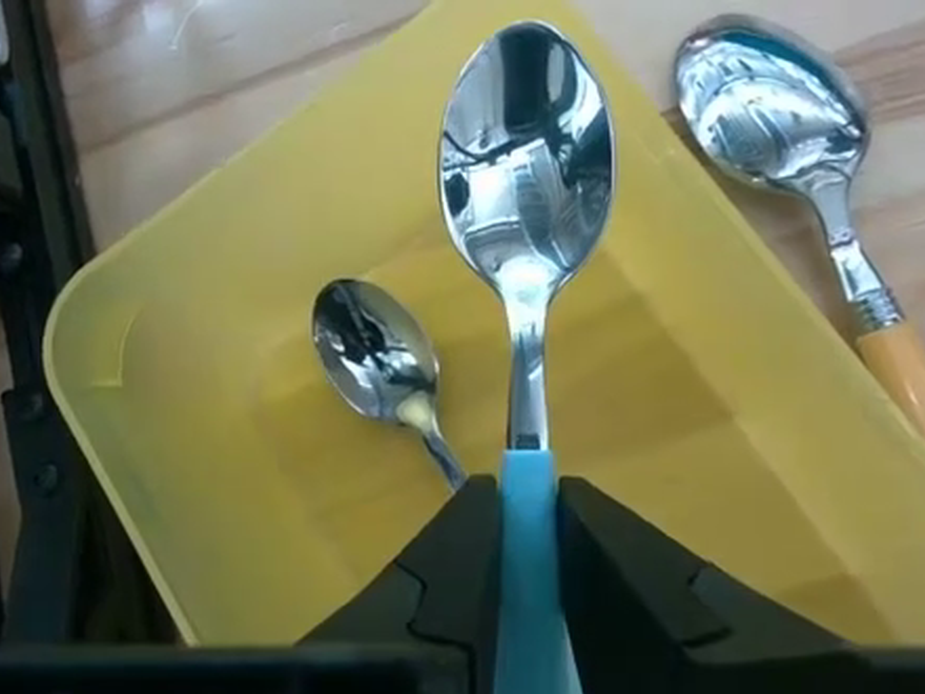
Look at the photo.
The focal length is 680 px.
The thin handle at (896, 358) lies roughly 11.3 cm from the fingertips.
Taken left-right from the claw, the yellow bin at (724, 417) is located 5.7 cm right.
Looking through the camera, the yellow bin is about 17.7 cm away.
